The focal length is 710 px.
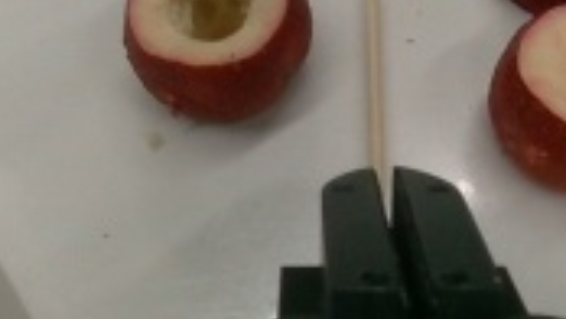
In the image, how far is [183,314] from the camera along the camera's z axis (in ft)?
0.372

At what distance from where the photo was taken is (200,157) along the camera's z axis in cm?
12.6

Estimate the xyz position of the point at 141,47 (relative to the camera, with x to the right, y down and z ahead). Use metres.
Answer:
(-0.022, -0.018, 0.114)

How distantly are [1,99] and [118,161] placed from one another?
2.7 centimetres

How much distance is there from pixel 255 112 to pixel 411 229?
0.148 ft

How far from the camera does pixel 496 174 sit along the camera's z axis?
122 millimetres

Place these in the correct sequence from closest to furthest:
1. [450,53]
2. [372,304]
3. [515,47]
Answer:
[372,304]
[515,47]
[450,53]

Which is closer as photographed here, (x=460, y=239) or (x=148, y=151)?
(x=460, y=239)

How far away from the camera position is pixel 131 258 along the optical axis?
0.387 feet

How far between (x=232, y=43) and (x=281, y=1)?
0.011m

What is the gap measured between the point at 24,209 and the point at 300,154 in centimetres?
4.9

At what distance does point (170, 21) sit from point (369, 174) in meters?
0.043

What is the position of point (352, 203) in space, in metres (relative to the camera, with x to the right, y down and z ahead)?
(0.009, 0.006, 0.091)

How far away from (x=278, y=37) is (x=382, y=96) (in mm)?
27

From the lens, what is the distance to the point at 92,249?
11.9 cm

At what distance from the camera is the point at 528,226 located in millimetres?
117

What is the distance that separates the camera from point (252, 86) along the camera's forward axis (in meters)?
0.115

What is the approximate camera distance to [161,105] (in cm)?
13.1

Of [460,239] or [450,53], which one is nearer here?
[460,239]

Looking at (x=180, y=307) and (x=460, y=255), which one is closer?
(x=460, y=255)

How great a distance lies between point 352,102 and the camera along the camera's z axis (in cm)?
12.9

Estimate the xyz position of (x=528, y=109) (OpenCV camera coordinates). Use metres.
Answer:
(0.038, -0.008, 0.107)

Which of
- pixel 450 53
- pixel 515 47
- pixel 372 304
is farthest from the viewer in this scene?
pixel 450 53
